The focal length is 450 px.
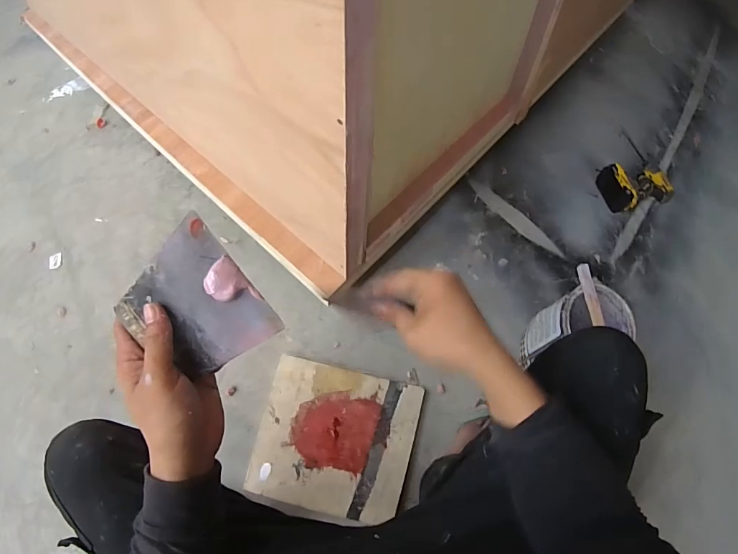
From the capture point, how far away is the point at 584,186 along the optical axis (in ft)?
3.489

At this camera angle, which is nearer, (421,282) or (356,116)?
(421,282)

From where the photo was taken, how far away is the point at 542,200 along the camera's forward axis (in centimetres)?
103.7

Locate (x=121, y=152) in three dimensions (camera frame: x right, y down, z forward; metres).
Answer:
(-0.665, -0.341, 1.034)

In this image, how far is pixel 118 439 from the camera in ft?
1.232

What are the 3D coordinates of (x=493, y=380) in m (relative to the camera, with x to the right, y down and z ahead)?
(0.108, 0.088, 0.364)

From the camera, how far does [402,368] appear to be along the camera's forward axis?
2.796 ft

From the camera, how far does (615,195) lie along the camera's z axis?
39.24 inches

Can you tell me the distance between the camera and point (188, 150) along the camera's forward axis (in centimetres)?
90.8

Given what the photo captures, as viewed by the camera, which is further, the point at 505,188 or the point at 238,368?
the point at 505,188

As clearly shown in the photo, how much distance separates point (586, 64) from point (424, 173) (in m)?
0.938

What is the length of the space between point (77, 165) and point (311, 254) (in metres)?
0.781

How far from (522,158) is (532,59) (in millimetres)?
303

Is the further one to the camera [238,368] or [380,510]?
[238,368]

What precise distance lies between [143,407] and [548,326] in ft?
2.179

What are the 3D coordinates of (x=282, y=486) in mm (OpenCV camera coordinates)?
(-153, 381, 732)

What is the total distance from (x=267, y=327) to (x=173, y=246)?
95 mm

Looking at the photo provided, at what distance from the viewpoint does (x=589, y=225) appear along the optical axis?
1.015 m

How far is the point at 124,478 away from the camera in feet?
1.145

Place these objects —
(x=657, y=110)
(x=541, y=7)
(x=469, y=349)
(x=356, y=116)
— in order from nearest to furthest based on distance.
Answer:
1. (x=469, y=349)
2. (x=356, y=116)
3. (x=541, y=7)
4. (x=657, y=110)

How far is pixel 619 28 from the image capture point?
4.572ft

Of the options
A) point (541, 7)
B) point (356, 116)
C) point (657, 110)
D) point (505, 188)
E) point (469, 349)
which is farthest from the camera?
point (657, 110)

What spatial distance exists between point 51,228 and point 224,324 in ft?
3.155
